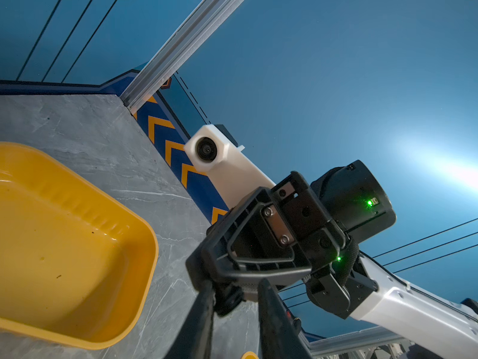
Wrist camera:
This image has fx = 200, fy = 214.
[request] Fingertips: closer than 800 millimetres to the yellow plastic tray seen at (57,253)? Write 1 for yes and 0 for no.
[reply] 1
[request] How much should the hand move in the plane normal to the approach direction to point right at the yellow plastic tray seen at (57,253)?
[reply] left 243 millimetres, down 125 millimetres
